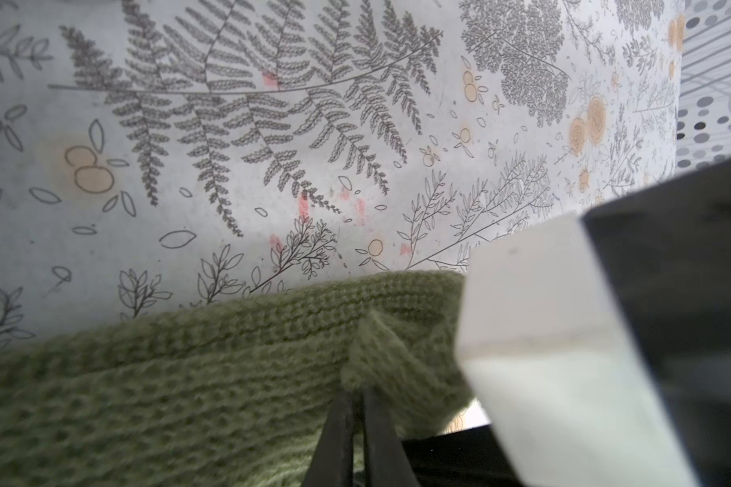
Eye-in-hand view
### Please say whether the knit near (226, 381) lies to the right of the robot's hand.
No

